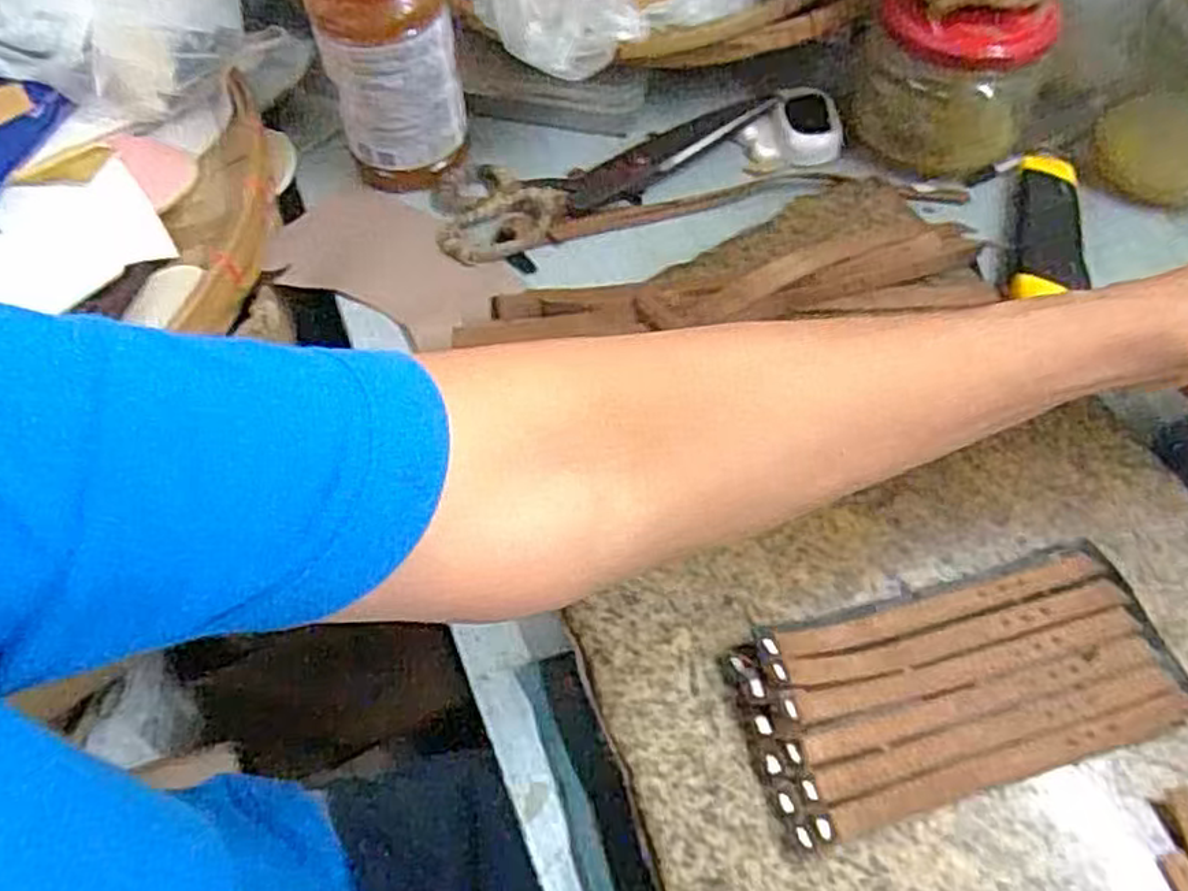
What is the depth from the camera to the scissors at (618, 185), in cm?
53.7
